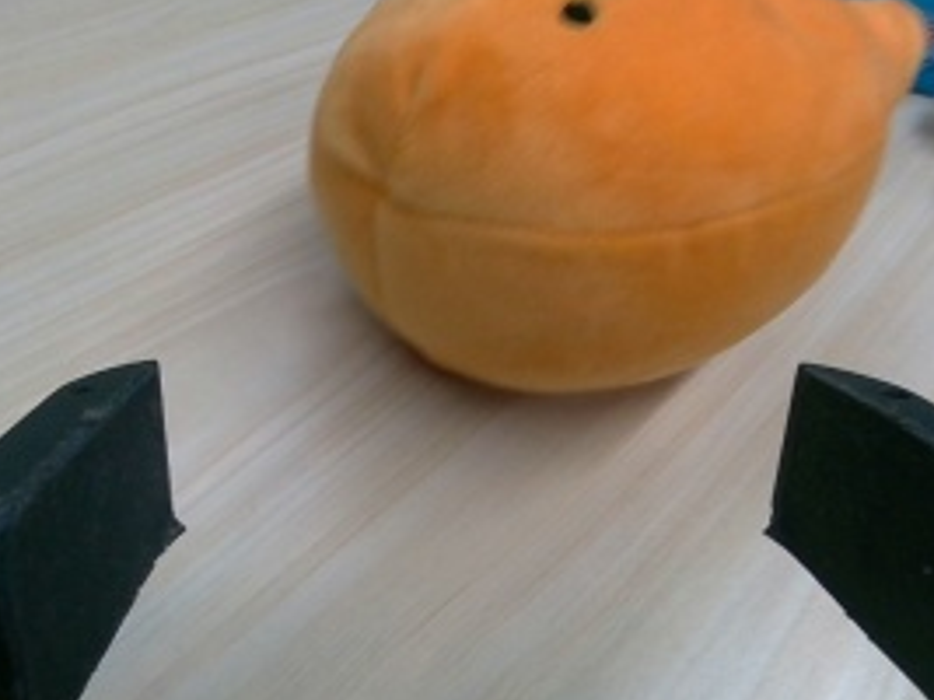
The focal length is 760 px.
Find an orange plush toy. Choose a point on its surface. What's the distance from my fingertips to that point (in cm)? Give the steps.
Where the fingertips would meet: pixel (470, 400), depth ≈ 11.4 cm
Orange plush toy: pixel (610, 99), depth ≈ 13.0 cm
Ahead = object depth - fingertip depth = 13.0 - 11.4 = 1.6 cm
Right of the fingertips ≈ 2.5 cm
Down from the fingertips ≈ -5.0 cm
Total distance = √(ahead² + right² + down²) = √(1.6² + 2.5² + (-5.0)²) = 5.8 cm
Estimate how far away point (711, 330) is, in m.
0.16
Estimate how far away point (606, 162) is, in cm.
13.1
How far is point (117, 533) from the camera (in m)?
0.08
